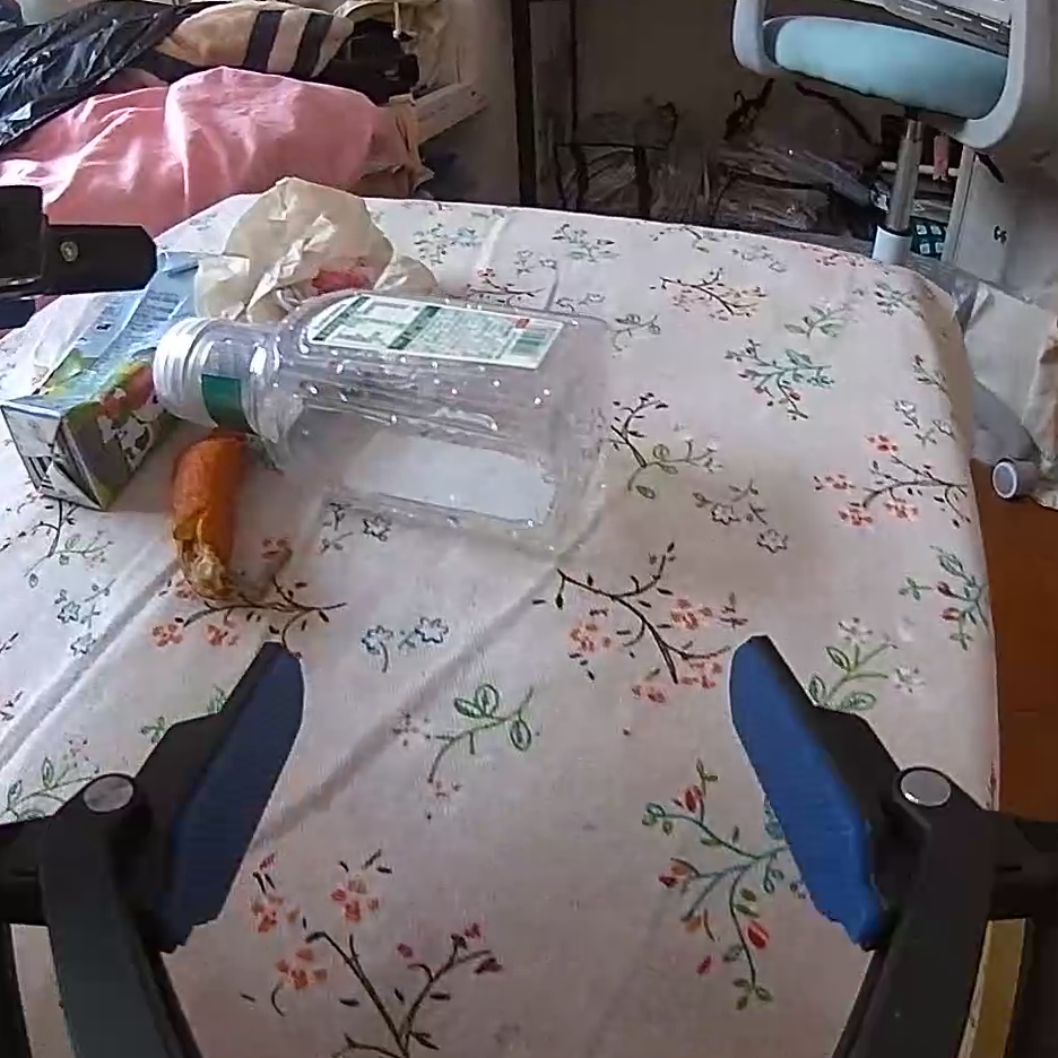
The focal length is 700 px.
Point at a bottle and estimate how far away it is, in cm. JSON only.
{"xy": [417, 407], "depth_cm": 19.2}
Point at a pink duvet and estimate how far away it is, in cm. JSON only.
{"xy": [148, 157], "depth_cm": 50.6}
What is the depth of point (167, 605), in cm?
19.2
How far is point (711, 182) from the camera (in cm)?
130.1
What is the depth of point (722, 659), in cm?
17.0
